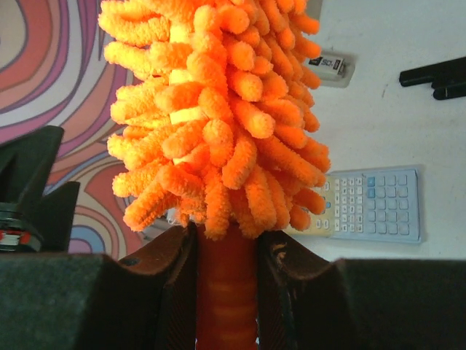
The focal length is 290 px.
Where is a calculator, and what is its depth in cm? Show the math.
Location: (371, 204)
Endpoints: (353, 170), (353, 239)
Size in pixels = 239 - 170 = 69 px
True size ≈ 8.0 cm
Depth = focal length · true size / size in pixels = 290 · 8.0 / 69 = 33.6 cm
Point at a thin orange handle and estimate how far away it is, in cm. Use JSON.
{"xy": [227, 264], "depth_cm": 9.8}
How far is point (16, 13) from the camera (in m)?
0.431
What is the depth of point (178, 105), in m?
0.085
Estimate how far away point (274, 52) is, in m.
0.107
